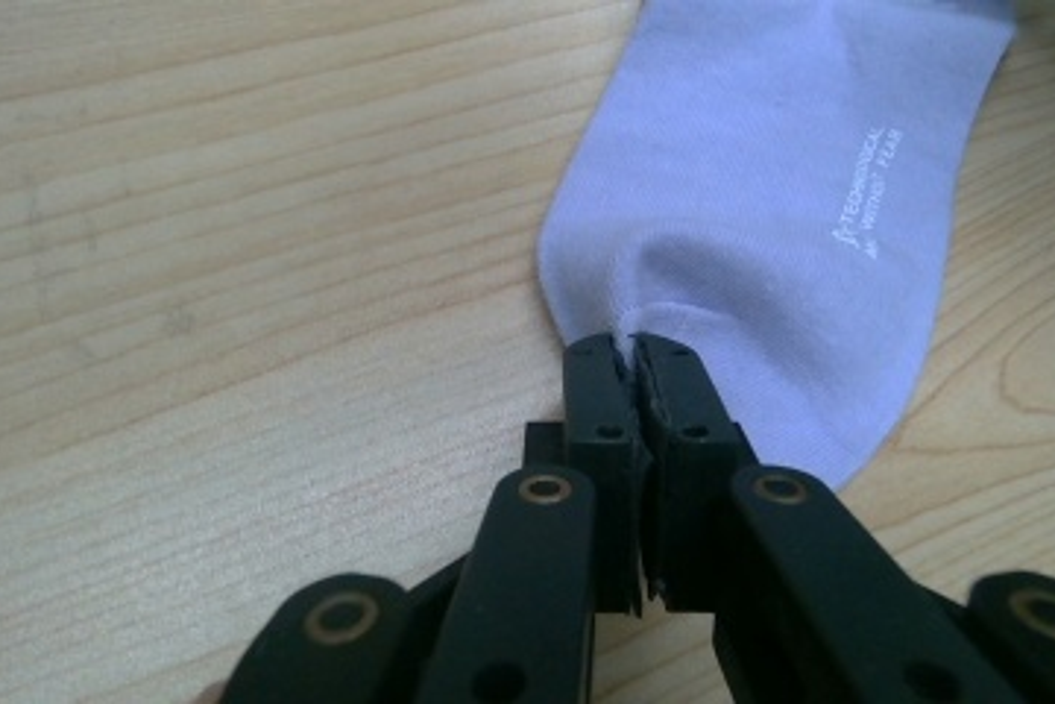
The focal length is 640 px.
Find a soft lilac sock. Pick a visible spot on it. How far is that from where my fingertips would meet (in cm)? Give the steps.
Where the fingertips would meet: at (614, 394), depth: about 11.4 cm
Soft lilac sock: at (748, 227), depth: about 11.6 cm
Forward = object depth - fingertip depth = 11.6 - 11.4 = 0.2 cm
Right of the fingertips: about 2.5 cm
Down from the fingertips: about -3.0 cm
Total distance = sqrt(forward^2 + right^2 + down^2) = sqrt(0.2^2 + 2.5^2 + (-3.0)^2) = 3.9 cm
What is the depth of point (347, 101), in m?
0.14
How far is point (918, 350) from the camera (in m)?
0.12
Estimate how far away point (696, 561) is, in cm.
7.6
